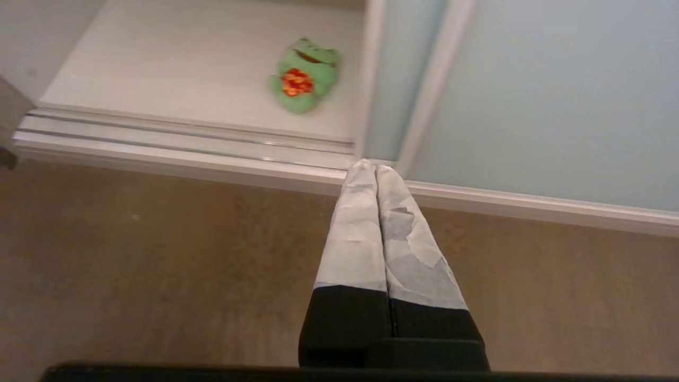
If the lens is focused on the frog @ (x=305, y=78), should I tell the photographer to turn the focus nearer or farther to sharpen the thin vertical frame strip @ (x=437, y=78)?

Nearer

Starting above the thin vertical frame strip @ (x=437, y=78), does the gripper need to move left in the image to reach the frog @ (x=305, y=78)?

Yes

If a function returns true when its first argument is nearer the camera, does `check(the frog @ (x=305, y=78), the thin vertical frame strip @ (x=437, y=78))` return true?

No

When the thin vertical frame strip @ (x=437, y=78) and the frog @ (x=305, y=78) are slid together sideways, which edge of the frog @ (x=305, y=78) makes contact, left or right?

Right

